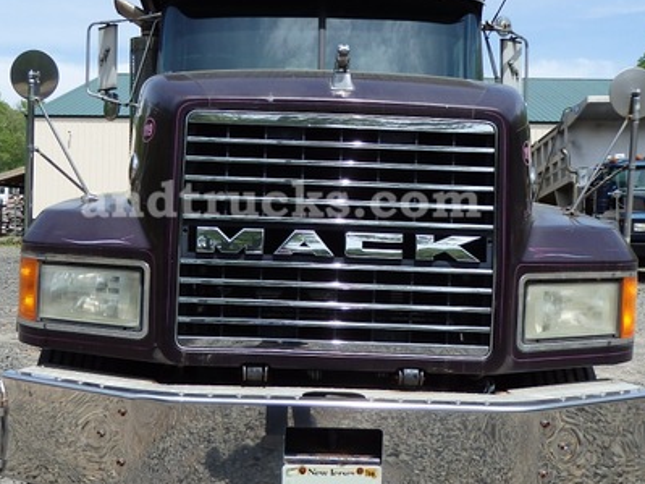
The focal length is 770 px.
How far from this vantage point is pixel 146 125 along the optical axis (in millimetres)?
2890

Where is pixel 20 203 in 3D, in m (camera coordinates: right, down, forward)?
(-11.05, -1.41, 27.41)

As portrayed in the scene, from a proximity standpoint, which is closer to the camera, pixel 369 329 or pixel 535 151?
pixel 369 329

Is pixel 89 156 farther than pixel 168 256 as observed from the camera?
Yes

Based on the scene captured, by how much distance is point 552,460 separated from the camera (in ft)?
8.47

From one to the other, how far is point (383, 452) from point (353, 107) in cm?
116

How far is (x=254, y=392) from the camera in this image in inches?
99.1

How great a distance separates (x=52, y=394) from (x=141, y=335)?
13.6 inches

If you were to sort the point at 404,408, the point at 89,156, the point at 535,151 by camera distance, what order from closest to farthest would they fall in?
the point at 404,408 < the point at 535,151 < the point at 89,156

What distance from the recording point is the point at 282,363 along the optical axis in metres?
2.67

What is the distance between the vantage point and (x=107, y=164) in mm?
27836

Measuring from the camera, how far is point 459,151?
2.73 m

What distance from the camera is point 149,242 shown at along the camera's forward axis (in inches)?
106

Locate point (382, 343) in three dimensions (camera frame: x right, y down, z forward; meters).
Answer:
(0.21, 0.35, 2.72)

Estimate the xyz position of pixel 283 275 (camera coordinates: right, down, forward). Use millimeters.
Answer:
(-137, 118, 2693)

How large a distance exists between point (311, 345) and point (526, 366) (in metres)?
0.77

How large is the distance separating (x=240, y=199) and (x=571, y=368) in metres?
1.38

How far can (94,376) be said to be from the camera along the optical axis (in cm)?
268

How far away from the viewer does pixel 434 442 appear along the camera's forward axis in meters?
2.49

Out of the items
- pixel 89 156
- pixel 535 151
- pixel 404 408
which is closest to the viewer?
pixel 404 408

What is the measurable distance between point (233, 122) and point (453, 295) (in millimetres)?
988

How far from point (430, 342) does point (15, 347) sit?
209 inches

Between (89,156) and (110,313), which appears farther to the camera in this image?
(89,156)
